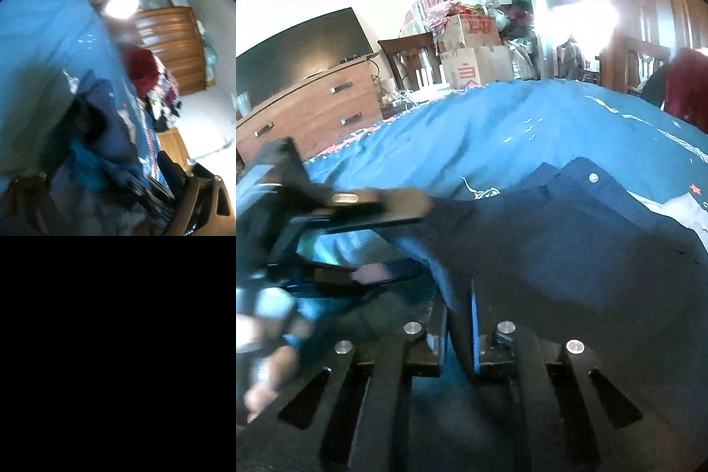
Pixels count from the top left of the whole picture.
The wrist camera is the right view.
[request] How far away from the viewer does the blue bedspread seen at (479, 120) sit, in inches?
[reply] 18.7
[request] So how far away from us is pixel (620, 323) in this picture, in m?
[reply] 0.152
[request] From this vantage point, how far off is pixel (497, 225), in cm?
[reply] 22.8
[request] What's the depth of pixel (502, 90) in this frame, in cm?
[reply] 59.5
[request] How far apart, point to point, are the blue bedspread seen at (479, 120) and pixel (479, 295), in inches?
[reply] 18.8
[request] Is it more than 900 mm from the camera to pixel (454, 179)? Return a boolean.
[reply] False
